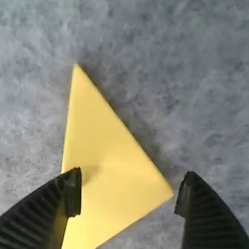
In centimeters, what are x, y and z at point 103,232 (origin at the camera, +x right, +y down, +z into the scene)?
(-1.0, 4.9, 13.6)

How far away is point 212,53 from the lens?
117 millimetres

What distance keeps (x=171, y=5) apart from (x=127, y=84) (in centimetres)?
3.2

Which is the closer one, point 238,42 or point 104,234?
point 238,42

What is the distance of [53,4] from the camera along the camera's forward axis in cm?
10.9

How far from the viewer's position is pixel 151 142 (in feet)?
0.424

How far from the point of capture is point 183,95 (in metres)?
0.123

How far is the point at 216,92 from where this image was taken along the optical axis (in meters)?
0.123

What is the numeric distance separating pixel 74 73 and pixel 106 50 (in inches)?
0.60

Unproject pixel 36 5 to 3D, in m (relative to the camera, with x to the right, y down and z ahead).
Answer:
(-0.032, -0.043, 0.108)

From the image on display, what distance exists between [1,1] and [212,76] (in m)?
0.084

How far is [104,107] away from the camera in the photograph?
0.119 m

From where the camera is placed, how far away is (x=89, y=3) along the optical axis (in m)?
0.109

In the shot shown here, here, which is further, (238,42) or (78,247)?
(78,247)

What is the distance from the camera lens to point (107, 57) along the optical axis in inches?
4.58

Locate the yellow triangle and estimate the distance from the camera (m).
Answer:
(103, 142), 0.122 m

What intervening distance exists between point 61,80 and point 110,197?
54 mm

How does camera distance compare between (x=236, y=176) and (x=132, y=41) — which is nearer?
(x=132, y=41)
